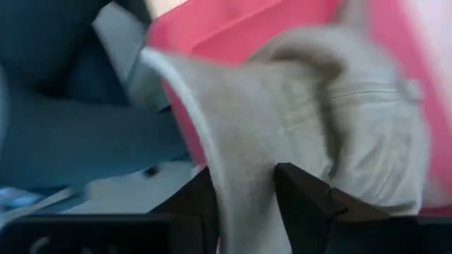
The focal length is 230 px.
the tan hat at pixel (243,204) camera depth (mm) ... 84
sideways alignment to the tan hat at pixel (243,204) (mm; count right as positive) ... -5
